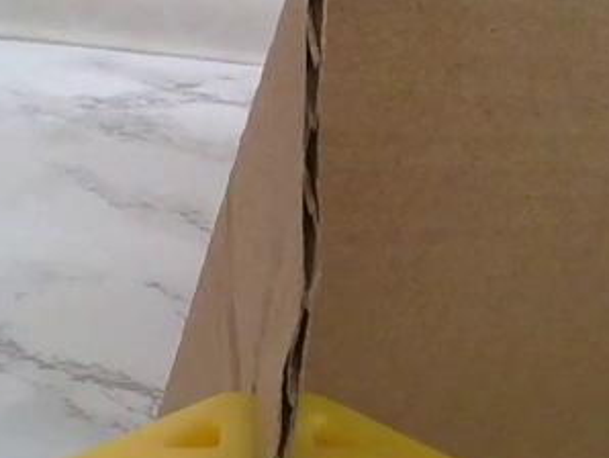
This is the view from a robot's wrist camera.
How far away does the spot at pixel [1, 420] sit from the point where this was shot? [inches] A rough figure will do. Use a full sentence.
From where the picture was taken, the spot at pixel [1, 420] is about 10 in away.
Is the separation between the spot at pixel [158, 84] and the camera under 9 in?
No
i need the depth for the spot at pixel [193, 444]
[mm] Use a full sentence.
In this image, the depth of the spot at pixel [193, 444] is roughly 80 mm.
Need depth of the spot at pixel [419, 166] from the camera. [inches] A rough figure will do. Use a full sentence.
From the viewpoint of this photo, the spot at pixel [419, 166] is 5 in away.
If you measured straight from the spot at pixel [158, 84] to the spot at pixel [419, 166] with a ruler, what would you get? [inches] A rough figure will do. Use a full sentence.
Measured in 3D, the distance from the spot at pixel [158, 84] to the spot at pixel [419, 166] is 13 in.
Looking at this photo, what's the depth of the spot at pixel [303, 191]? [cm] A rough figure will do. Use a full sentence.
The spot at pixel [303, 191] has a depth from the camera of 8 cm.
